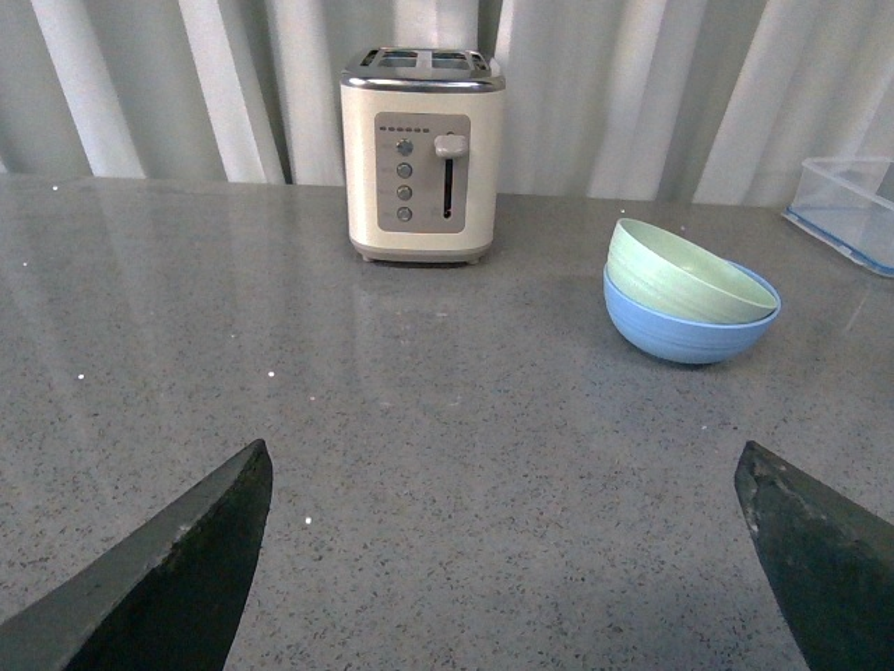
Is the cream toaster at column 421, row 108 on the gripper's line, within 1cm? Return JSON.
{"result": false}
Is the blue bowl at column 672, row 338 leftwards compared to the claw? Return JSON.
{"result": false}
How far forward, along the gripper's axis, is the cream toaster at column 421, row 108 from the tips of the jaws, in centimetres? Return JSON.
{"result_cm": 44.3}
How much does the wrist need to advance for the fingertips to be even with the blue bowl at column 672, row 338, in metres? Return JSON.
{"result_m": 0.281}
